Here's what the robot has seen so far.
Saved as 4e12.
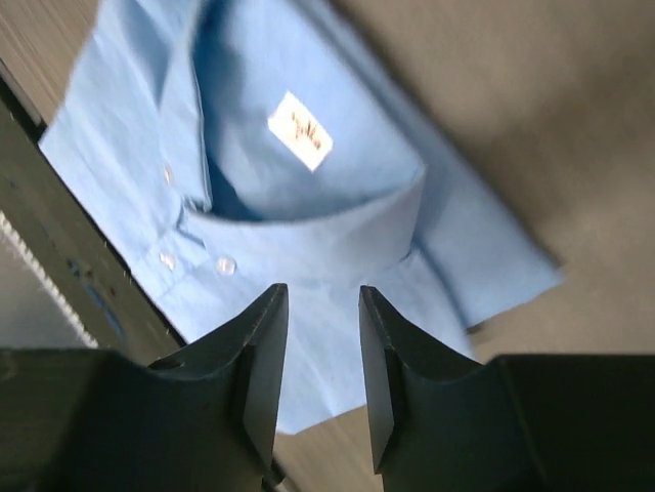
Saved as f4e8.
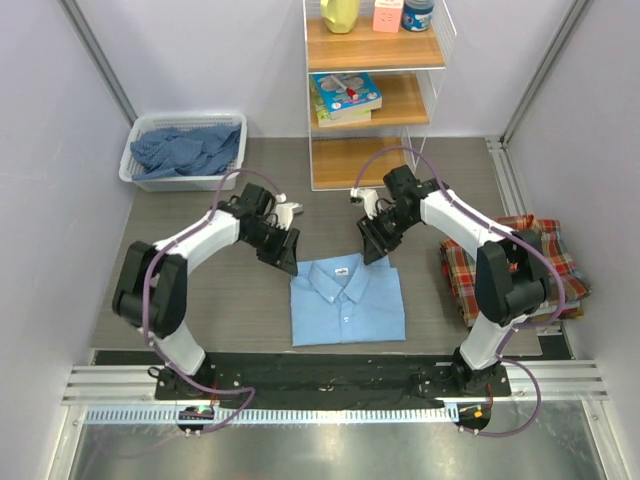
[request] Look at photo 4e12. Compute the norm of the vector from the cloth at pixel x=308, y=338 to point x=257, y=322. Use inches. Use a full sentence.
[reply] Taking depth into account, the cloth at pixel x=308, y=338 and point x=257, y=322 are 5 inches apart.
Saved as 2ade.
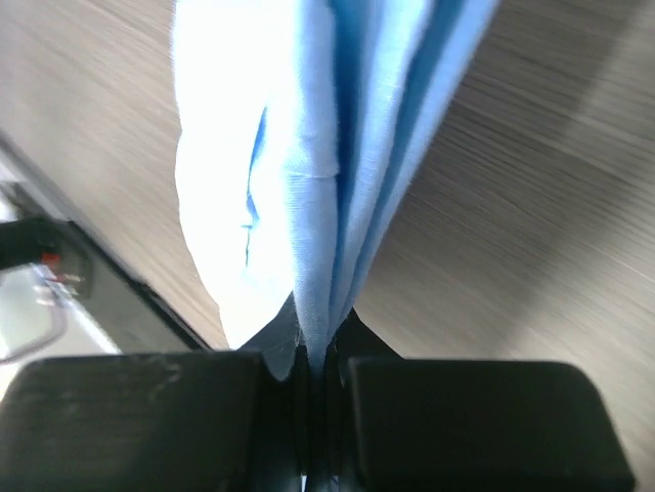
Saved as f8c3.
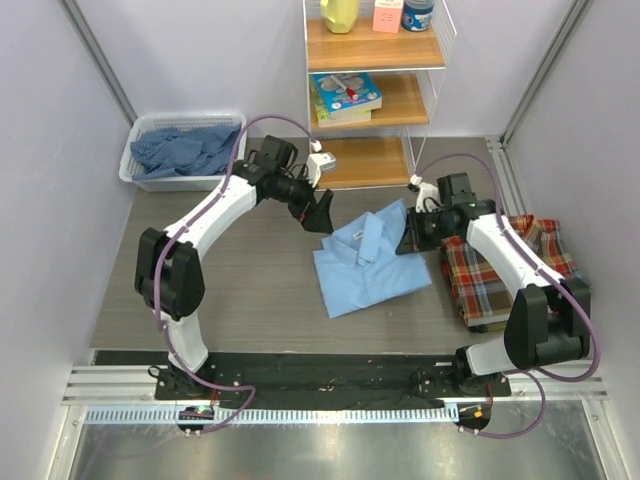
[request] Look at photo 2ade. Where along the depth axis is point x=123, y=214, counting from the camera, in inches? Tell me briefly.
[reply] The depth at point x=123, y=214 is 16 inches.
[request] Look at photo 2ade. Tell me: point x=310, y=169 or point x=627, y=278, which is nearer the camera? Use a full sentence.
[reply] The nearer to the camera, of point x=310, y=169 and point x=627, y=278, is point x=310, y=169.
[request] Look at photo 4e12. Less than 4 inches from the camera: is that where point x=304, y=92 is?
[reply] no
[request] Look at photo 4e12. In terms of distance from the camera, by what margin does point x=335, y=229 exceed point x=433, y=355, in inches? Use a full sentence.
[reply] Measured from the camera, point x=335, y=229 sits behind point x=433, y=355 by 4 inches.
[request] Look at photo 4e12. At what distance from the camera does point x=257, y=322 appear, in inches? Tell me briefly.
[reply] Point x=257, y=322 sits 4 inches from the camera.
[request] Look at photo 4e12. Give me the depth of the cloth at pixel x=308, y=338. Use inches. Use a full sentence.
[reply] Looking through the camera, the cloth at pixel x=308, y=338 is about 9 inches away.
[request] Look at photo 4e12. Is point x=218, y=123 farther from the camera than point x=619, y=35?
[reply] yes
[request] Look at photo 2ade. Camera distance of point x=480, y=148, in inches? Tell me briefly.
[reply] The camera's distance to point x=480, y=148 comes out to 8 inches.
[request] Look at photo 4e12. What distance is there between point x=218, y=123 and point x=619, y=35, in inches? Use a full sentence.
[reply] In the real scene, point x=218, y=123 and point x=619, y=35 are separated by 7 inches, point to point.
